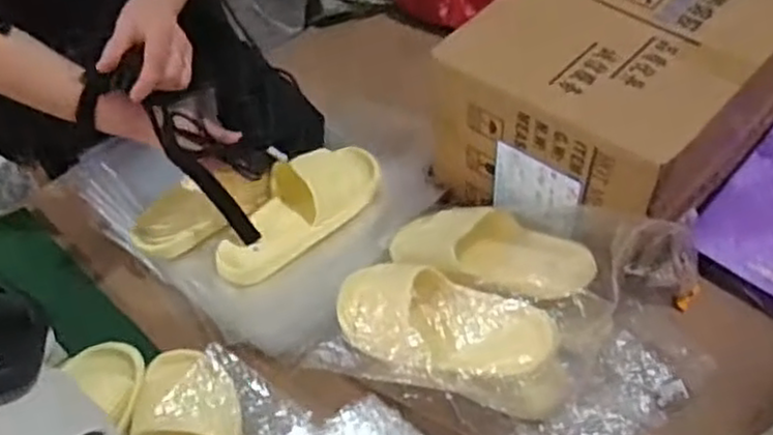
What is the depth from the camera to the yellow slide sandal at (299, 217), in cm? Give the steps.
Edge pixels: (215, 264), (373, 156)
Real span across the line of sight ~ 23.9 cm
Span in the image = sqrt((373 - 215)**2 + (264 - 156)**2) = 191 px
Focal length ~ 750 px
Depth = focal length * real span / span in the image = 750 * 23.9 / 191 = 93.8 cm
